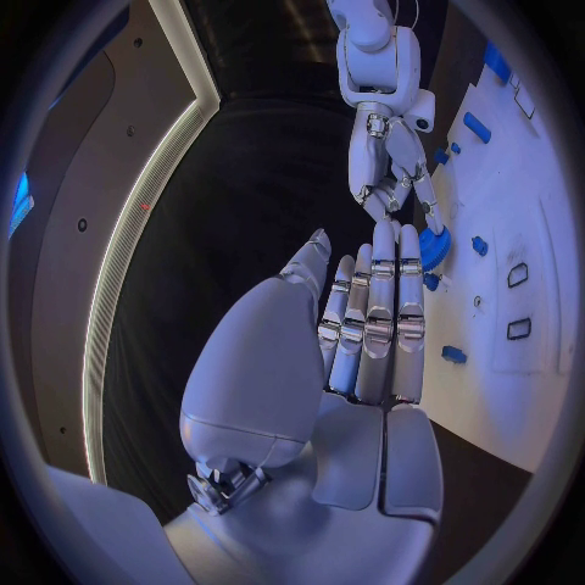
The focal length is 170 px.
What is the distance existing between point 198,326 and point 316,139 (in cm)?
92.1

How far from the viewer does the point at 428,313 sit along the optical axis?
21.6 cm

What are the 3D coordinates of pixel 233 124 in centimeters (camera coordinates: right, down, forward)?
(-45.3, -97.4, 91.3)

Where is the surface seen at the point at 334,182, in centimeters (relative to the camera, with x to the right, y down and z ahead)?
(16.7, -38.5, 64.8)

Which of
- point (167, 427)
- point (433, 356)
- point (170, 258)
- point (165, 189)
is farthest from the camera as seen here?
point (165, 189)

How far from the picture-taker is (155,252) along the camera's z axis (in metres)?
0.760

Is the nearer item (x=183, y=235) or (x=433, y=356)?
(x=433, y=356)

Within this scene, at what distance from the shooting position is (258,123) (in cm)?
85.3

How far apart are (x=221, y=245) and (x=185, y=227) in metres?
0.295

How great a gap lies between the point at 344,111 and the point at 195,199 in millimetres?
986

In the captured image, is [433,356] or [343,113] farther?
[343,113]

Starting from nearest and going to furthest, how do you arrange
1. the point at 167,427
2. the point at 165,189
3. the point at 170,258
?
the point at 167,427
the point at 170,258
the point at 165,189

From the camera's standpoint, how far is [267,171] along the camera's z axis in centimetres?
72.7

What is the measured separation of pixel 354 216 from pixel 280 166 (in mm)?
405

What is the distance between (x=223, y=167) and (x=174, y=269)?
1.749 ft

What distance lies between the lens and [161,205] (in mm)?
860

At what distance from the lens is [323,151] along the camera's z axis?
2.297 ft

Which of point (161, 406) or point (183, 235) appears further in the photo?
point (183, 235)

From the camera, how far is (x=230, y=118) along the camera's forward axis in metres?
0.950

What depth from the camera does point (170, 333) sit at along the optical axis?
62.6 centimetres

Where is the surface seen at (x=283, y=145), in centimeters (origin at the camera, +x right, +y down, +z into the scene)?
(-6.7, -63.1, 75.4)

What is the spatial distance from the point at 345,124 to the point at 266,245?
0.735 metres

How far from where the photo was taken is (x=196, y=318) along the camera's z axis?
61.9 cm
